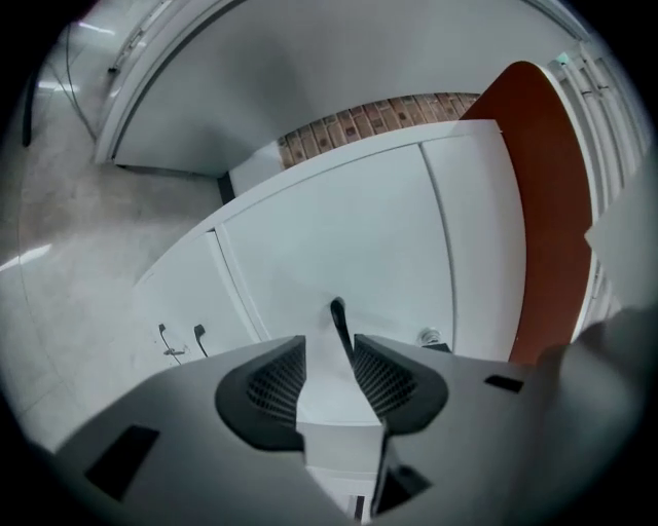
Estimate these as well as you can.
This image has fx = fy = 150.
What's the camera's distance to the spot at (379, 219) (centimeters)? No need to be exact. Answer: 9 cm
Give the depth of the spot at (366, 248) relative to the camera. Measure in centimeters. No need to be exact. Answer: 10 cm
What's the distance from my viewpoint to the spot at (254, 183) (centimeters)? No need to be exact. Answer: 60 cm
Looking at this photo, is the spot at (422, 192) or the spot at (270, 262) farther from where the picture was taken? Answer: the spot at (270, 262)
